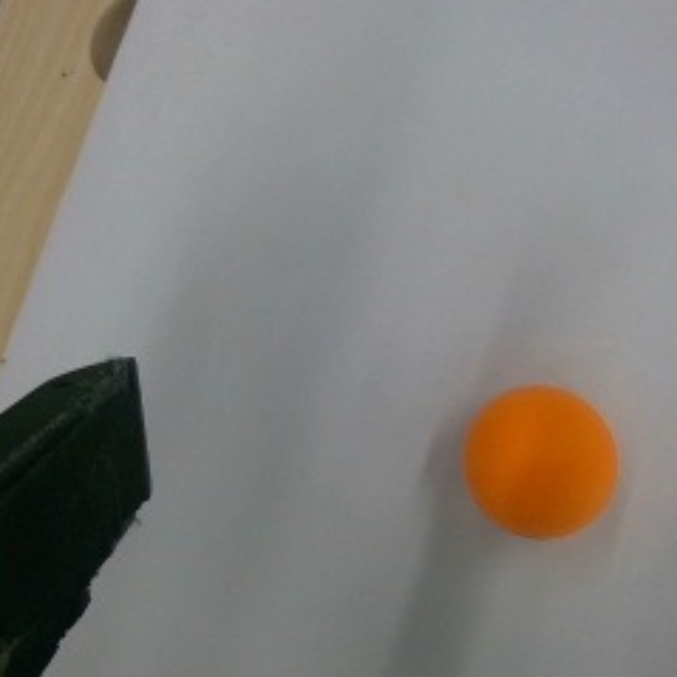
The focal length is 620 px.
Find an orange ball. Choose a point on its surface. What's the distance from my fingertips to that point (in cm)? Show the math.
Where the fingertips would meet: pixel (443, 381), depth: about 11.4 cm
Orange ball: pixel (539, 437), depth: about 15.2 cm
Ahead = object depth - fingertip depth = 15.2 - 11.4 = 3.8 cm
Right of the fingertips: about 2.7 cm
Down from the fingertips: about 1.7 cm
Straight-line distance = sqrt(ahead^2 + right^2 + down^2) = sqrt(3.8^2 + 2.7^2 + 1.7^2) = 5.0 cm
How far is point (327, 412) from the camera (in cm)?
20.4
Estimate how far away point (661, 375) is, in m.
0.18
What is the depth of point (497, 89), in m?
0.21
